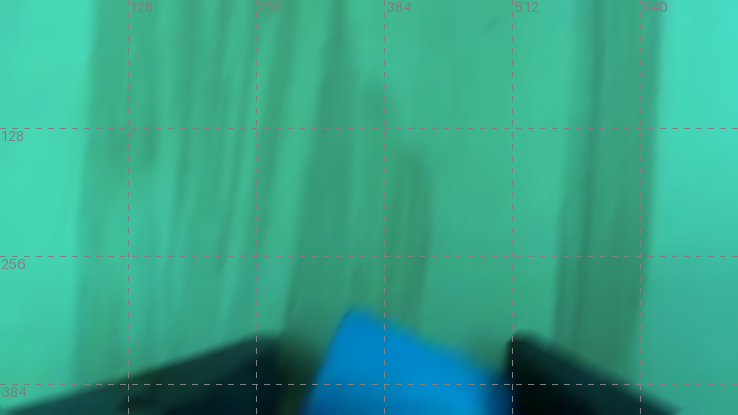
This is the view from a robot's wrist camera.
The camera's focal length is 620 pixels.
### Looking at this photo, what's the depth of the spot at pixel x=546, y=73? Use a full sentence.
Along the camera's viewing axis, the spot at pixel x=546, y=73 is 4in out.

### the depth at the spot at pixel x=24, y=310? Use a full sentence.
From the viewpoint of this photo, the spot at pixel x=24, y=310 is 4in away.

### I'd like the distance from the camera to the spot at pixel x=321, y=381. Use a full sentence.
The photo places the spot at pixel x=321, y=381 at a depth of 3in.

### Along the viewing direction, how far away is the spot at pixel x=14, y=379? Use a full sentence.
The distance from the camera to the spot at pixel x=14, y=379 is 4in.

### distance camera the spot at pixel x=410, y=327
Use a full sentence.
As far as I can tell, the spot at pixel x=410, y=327 is 4in from the camera.

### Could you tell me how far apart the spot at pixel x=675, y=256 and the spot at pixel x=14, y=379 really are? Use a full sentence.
The spot at pixel x=675, y=256 and the spot at pixel x=14, y=379 sit about 4in from each other.

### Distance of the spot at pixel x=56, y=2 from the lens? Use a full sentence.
Measured from the camera, the spot at pixel x=56, y=2 is 4in away.

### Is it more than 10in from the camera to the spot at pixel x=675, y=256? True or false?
False

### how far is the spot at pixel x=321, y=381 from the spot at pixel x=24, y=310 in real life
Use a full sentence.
The estimated distance from the spot at pixel x=321, y=381 to the spot at pixel x=24, y=310 is 2in.

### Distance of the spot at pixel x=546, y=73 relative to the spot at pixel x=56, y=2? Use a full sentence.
Measured in 3D, the distance from the spot at pixel x=56, y=2 to the spot at pixel x=546, y=73 is 3in.

